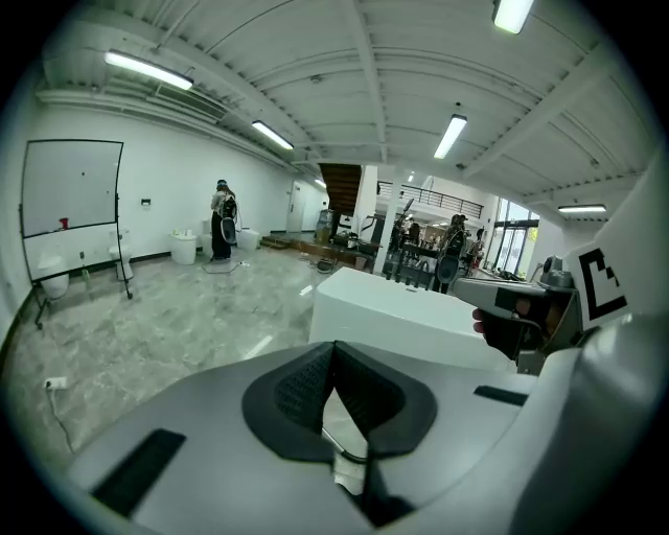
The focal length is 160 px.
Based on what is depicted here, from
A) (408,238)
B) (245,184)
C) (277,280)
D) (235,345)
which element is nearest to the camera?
(235,345)

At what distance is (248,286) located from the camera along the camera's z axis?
204.7cm

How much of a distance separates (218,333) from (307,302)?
1.079 meters

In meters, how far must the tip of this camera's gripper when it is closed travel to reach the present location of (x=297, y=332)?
1.457

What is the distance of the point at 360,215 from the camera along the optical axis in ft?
14.488

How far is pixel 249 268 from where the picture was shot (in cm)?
270.0

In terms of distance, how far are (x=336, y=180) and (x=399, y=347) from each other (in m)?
5.361

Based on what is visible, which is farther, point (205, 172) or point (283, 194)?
point (283, 194)

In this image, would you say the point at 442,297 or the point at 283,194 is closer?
the point at 442,297

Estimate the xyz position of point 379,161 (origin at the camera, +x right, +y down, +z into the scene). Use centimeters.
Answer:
(118.9, -272.8, 362.1)

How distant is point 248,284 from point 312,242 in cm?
281.2

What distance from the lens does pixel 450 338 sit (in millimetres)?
832

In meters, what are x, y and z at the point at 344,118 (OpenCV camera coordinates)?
(0.187, -2.717, 2.297)

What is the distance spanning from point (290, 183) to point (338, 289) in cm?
558.4

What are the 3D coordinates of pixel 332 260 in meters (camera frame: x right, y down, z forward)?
(-0.036, -0.136, 4.155)

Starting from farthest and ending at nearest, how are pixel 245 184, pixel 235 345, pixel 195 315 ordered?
pixel 245 184 → pixel 195 315 → pixel 235 345

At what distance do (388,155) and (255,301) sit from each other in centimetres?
435.2

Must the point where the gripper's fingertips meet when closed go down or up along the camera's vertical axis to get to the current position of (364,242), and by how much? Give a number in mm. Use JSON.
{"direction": "up", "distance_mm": 560}

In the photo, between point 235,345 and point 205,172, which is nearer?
point 235,345

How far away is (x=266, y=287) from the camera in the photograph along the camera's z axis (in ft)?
6.979

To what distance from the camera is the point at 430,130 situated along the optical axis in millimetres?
2033

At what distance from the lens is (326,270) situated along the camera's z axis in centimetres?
327.0

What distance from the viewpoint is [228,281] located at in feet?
6.721

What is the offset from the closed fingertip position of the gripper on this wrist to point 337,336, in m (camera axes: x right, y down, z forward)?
(0.013, 0.466, 0.988)

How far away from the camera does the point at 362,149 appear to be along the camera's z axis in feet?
11.449

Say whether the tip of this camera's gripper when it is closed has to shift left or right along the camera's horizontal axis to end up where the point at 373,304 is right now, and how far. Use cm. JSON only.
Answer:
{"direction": "right", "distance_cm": 25.5}

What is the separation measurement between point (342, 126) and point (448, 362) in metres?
3.931
